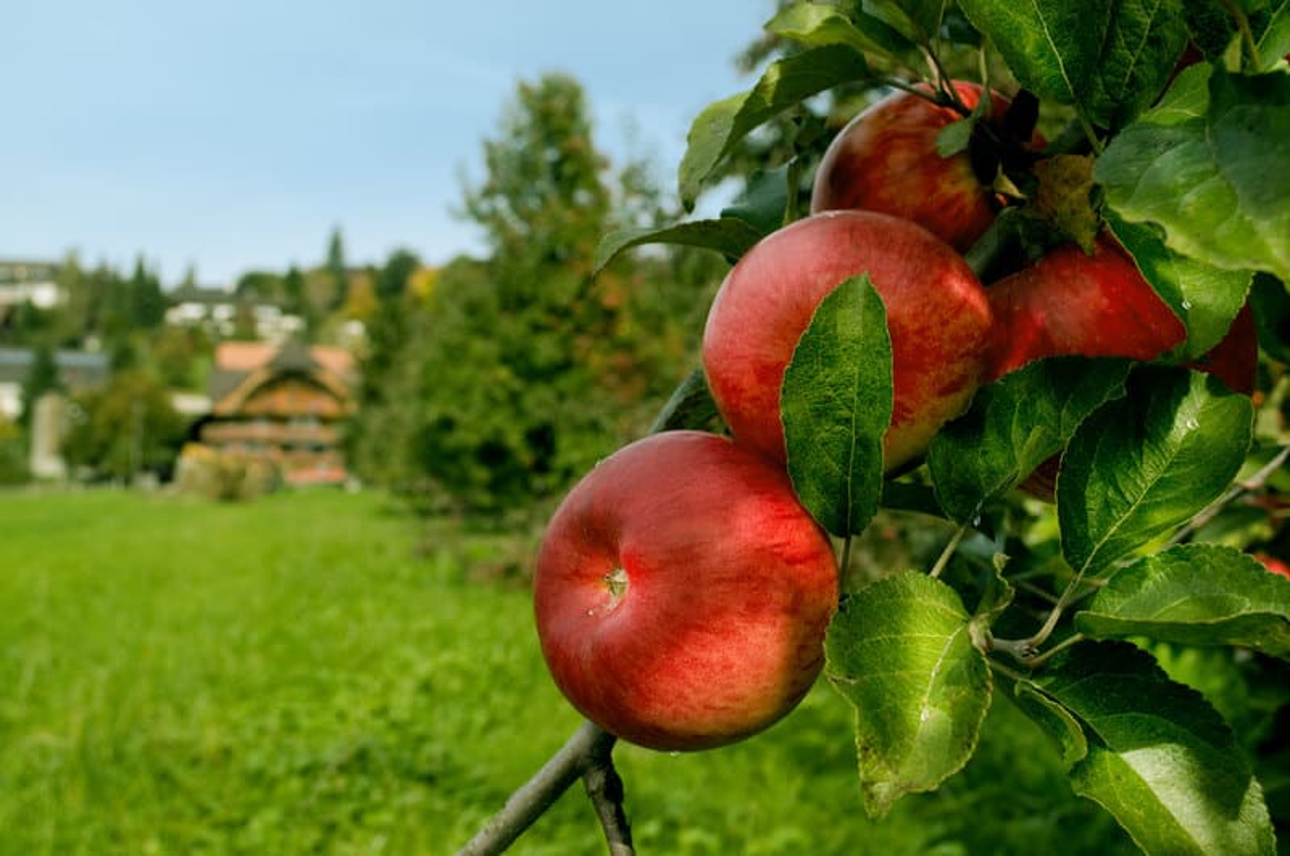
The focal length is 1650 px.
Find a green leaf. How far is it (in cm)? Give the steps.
Position in the image: (839, 408)
Edges: (832, 531), (848, 279)
Size in pixels = √((848 - 832)² + (531 - 279)²) = 253 px
Real size ≈ 6.3 cm
Distance = focal length · real size / size in pixels = 1650 · 6.3 / 253 = 41.1 cm
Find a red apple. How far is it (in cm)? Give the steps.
Position in the image: (682, 592)
Edges: (682, 747), (686, 431)
Size in pixels = √((686 - 682)² + (747 - 431)²) = 316 px
Real size ≈ 7.9 cm
Distance = focal length · real size / size in pixels = 1650 · 7.9 / 316 = 41.2 cm
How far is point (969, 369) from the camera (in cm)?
41.3
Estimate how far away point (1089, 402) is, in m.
0.409
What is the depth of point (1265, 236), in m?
0.401
